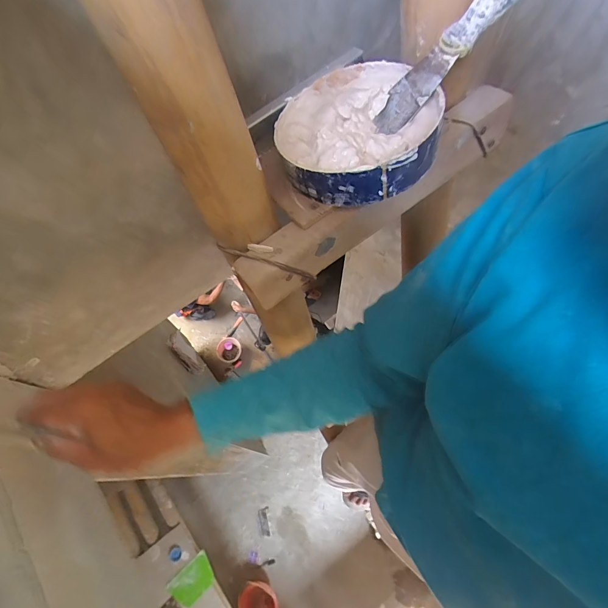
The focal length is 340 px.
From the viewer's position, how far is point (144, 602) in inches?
70.41

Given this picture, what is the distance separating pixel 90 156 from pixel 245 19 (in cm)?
18.7

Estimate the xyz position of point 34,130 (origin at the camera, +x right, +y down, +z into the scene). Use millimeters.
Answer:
(-206, -133, 263)

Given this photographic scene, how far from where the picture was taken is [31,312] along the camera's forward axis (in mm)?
380

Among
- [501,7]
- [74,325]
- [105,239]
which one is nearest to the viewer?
[501,7]

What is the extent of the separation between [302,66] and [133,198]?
231 mm

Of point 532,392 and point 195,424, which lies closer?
point 532,392

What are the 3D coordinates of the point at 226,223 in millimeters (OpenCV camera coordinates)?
(-65, -68, 290)

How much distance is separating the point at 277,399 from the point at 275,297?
0.339ft

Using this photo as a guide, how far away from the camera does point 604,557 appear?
0.564 feet

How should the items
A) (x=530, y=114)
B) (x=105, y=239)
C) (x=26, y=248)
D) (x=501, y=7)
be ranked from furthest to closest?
(x=530, y=114)
(x=105, y=239)
(x=26, y=248)
(x=501, y=7)

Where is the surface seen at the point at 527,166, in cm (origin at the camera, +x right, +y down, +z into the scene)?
(13.3, -8.2, 20.5)

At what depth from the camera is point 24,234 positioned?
31.5cm

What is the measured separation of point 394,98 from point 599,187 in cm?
21.1

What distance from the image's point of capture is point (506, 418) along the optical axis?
0.206 metres

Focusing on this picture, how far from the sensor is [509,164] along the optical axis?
0.726 metres

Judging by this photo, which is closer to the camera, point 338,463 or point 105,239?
point 105,239

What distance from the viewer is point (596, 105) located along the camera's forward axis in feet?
1.842

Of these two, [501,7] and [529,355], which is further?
[501,7]

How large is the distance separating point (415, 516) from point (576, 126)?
0.689 m

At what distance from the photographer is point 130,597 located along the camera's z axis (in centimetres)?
176.4

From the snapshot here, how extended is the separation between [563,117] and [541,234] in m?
0.614

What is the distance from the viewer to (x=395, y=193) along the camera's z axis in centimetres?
29.0
